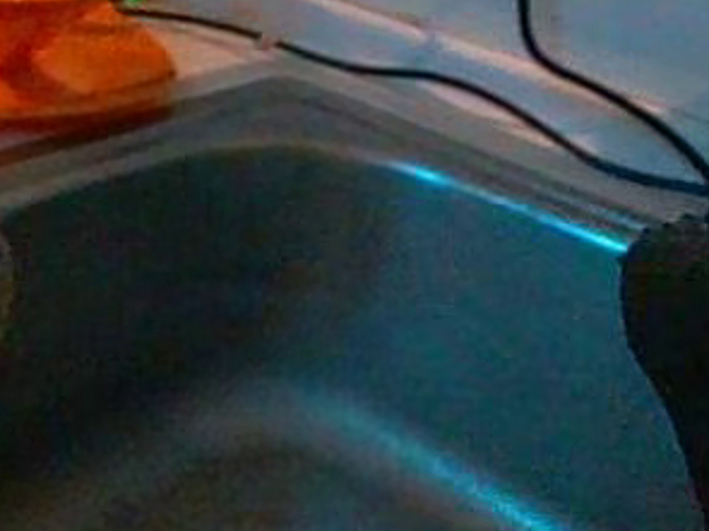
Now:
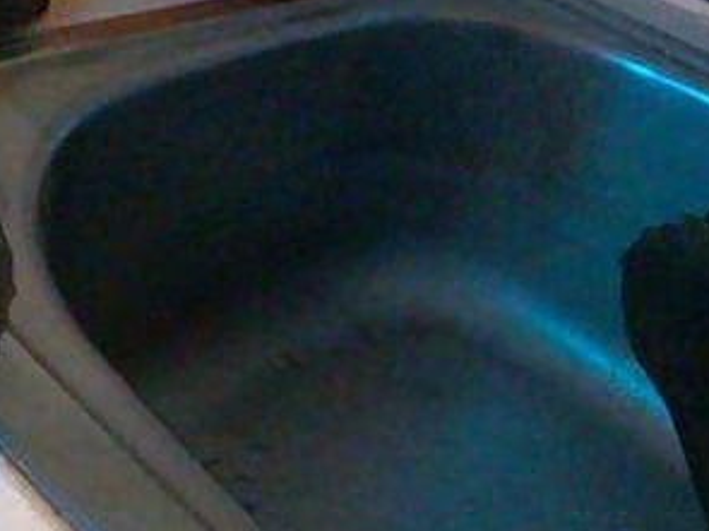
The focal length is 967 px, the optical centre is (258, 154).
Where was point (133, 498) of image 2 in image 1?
out of view
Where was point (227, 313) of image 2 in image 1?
[48, 465]
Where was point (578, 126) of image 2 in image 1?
[386, 237]
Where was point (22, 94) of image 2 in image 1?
out of view
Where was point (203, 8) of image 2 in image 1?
out of view
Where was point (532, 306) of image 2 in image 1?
[367, 419]
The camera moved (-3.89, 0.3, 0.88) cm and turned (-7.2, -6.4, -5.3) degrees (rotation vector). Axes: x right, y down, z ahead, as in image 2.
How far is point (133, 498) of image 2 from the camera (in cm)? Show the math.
Match in image 1: out of view, so can't triangulate
Depth ≈ 18.0 cm
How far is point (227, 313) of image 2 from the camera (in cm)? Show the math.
Match in image 1: (48, 465)
Lens distortion: small
Without the rotation = (48, 465) rotated by (7.2, 6.4, 5.3) degrees = (143, 316)
Parallax in x = 143 - 227 = -84 px
Pixels from centre = 143 - 258 = -115 px
Depth = (focal length · move right - pixels from centre · move ahead) / parallax = (967 · (-3.89) - (-115) · 0.88) / (-84) = (-3761.63 - (-101.2)) / (-84) = -3660.43 / (-84) = 43.6 cm
